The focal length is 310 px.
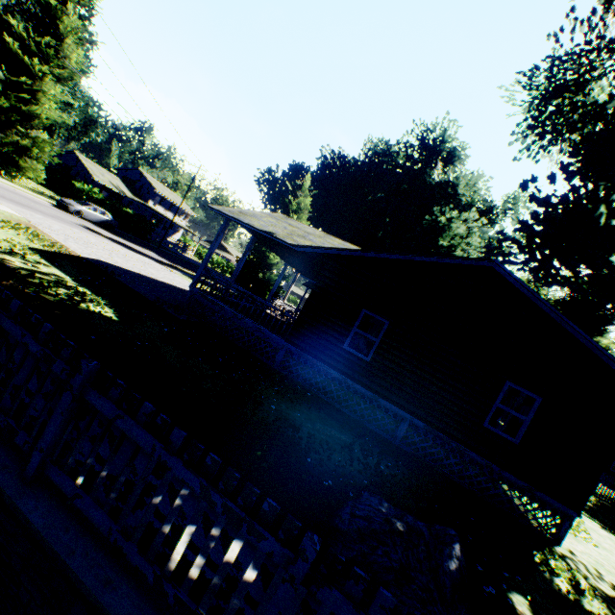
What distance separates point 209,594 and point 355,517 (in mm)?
2391

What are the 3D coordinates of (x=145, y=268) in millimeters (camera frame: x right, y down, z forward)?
(-10029, -2411, 19047)

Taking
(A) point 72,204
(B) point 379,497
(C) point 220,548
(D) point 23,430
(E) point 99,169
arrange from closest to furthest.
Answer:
1. (C) point 220,548
2. (D) point 23,430
3. (B) point 379,497
4. (A) point 72,204
5. (E) point 99,169

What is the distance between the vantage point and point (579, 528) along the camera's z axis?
11875 millimetres

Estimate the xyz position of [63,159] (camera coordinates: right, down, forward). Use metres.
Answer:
(-37.21, -22.53, 46.97)

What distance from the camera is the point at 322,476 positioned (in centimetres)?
595

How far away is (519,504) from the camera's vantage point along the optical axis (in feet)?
30.1

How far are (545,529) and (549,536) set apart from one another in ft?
2.24

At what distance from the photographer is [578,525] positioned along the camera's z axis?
40.2 ft

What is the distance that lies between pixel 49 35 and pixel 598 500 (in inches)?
2173

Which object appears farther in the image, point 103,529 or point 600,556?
point 600,556

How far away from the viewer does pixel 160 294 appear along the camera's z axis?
14.1 metres

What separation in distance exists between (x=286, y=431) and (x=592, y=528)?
50.1 feet

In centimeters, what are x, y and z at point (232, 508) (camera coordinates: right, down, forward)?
(-58, 154, 236)

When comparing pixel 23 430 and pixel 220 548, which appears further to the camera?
pixel 23 430

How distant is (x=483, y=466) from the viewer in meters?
9.56

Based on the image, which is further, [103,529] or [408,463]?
[408,463]

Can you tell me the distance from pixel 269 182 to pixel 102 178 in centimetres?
2710

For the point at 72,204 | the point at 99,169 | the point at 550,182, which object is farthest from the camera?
the point at 99,169

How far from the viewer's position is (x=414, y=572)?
15.2 feet

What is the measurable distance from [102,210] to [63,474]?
32820mm

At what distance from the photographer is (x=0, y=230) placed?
10.9 metres

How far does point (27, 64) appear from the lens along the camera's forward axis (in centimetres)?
2453
